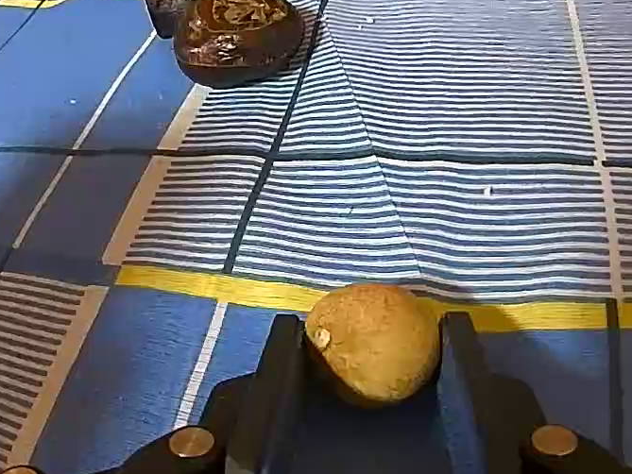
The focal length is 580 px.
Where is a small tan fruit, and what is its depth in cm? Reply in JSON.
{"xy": [374, 337], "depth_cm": 10.6}
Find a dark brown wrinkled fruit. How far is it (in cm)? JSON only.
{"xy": [238, 35], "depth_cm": 18.5}
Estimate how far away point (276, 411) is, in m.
0.084
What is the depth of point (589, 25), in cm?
19.1
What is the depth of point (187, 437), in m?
0.076
